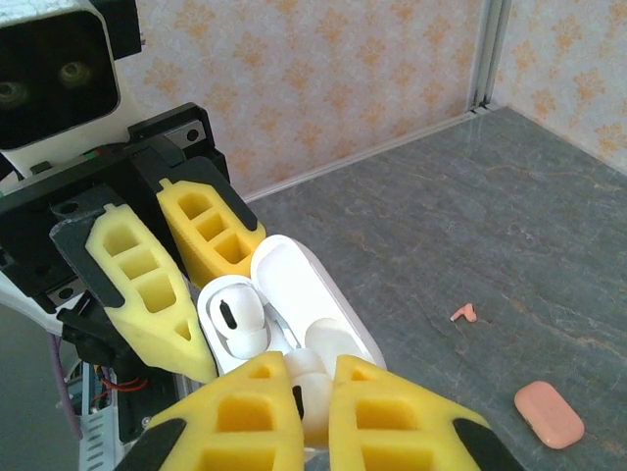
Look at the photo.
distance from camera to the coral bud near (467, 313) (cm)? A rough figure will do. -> The camera is 48 cm from the coral bud near (467, 313).
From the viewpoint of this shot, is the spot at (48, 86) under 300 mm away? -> yes
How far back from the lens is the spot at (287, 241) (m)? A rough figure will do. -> It's 0.12 m away.
